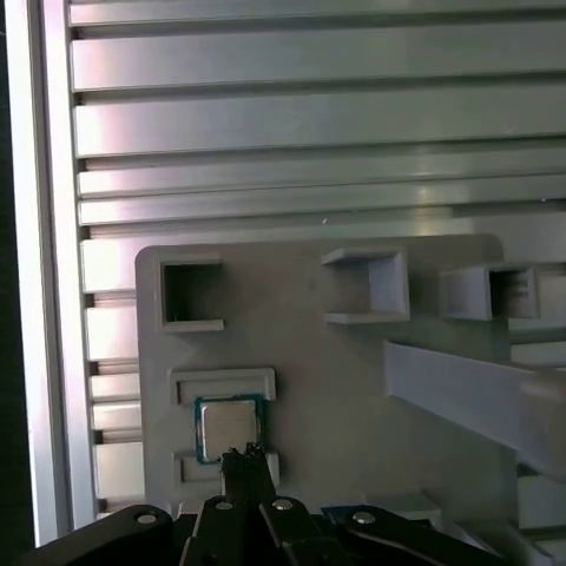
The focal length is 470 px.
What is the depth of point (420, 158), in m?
0.283
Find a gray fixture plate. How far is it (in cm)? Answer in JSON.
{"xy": [347, 441], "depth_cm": 26.9}
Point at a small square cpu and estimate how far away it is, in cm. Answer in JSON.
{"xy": [229, 421], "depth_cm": 25.3}
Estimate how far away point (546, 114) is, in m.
0.286
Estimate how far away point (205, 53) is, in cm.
27.9
